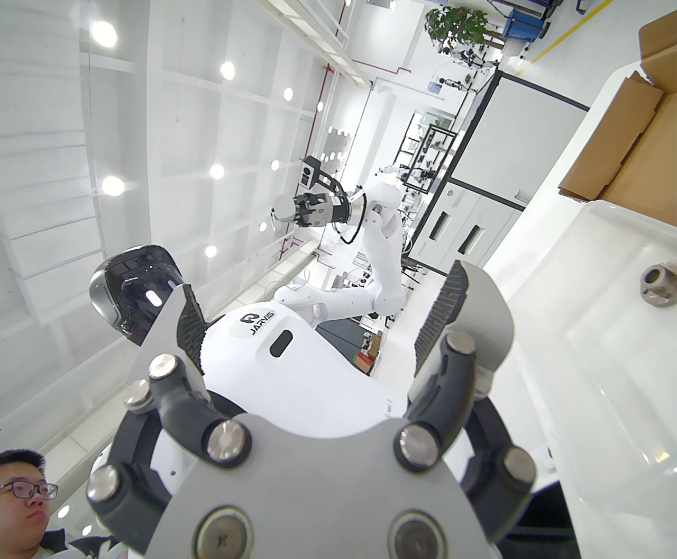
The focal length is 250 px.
Ranking the surface at [377, 108] and the surface at [436, 255] by depth, the farther comes out as the surface at [377, 108].
Looking through the camera, the surface at [390, 43] is about 5.3 m away.
From the viewpoint of this photo, the surface at [177, 143] is 3.9 m away.
The surface at [58, 477] is at a depth of 3.9 m.
For the surface at [216, 87] versus the surface at [287, 32], closer to the camera is the surface at [216, 87].
Straight-line distance, the surface at [436, 255] to the surface at [58, 477]: 6.7 m.
